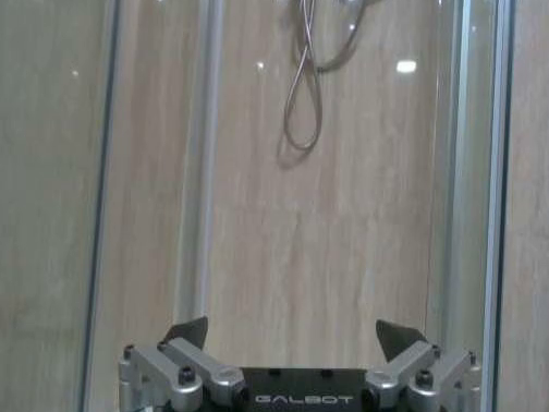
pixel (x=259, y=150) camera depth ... 110.7 cm
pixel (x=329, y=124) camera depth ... 107.7 cm
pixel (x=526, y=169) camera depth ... 95.5 cm
